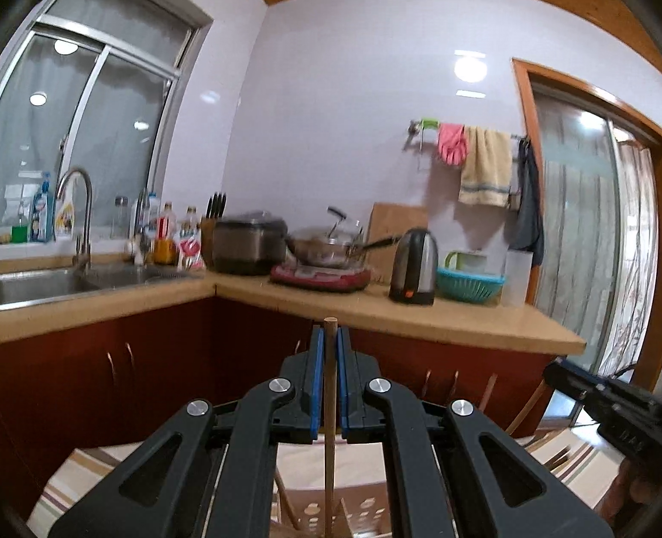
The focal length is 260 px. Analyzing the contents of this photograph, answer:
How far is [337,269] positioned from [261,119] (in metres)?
1.102

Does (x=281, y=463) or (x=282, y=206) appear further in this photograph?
(x=282, y=206)

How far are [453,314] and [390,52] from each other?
4.557ft

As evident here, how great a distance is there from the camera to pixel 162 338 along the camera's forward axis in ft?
1.977

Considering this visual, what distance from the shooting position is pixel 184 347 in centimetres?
68.6

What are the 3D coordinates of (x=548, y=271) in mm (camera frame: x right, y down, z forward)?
(1216, 11, 1101)

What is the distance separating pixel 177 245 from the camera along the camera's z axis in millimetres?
947

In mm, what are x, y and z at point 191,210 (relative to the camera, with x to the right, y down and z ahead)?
(-621, -261, 1039)

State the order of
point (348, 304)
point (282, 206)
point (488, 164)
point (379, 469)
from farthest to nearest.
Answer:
point (282, 206) → point (488, 164) → point (348, 304) → point (379, 469)

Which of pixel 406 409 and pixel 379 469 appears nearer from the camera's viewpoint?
pixel 406 409

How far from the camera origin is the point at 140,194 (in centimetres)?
89.8

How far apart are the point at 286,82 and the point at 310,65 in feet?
0.584

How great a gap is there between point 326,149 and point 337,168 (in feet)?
0.425

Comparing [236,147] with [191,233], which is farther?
[236,147]

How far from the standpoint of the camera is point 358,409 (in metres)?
0.066

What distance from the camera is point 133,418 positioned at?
0.471 metres

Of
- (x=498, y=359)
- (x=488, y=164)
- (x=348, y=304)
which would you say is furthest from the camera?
(x=488, y=164)

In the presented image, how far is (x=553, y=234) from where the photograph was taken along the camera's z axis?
1078 mm

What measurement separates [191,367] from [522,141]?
158.2cm

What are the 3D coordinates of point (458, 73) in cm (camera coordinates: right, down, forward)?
(65.7, -100.6, 96.2)

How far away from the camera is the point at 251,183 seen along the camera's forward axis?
140.1 cm

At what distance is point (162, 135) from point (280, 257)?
97.8cm

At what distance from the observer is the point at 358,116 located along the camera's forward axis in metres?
1.167
